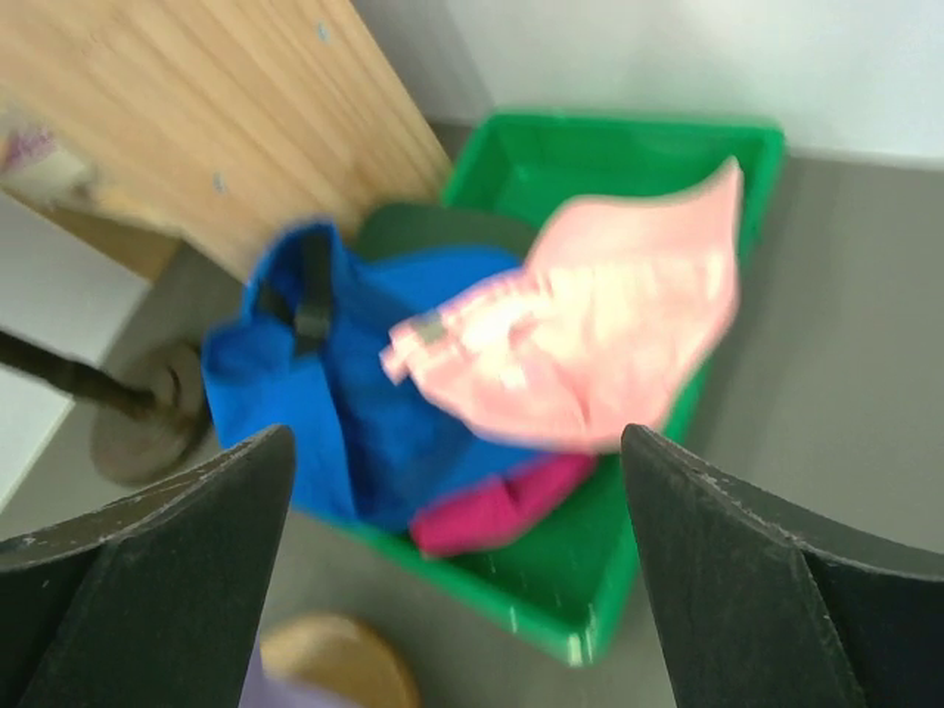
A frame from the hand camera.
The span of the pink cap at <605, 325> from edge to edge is 205 mm.
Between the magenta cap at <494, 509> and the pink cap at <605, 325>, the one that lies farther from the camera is the pink cap.
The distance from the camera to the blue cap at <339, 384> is 383 mm.
